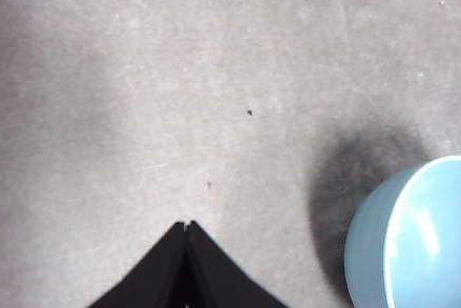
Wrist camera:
Prompt: Across and up/down, how far is the blue bowl at 441,255 from where the TCP is pointing? In mm, please. Count left and down as positive.
Response: [-168, 111]

Prompt: How much more forward travel do the fingers need to be level with the blue bowl at 441,255? In mm, please.
Response: 164

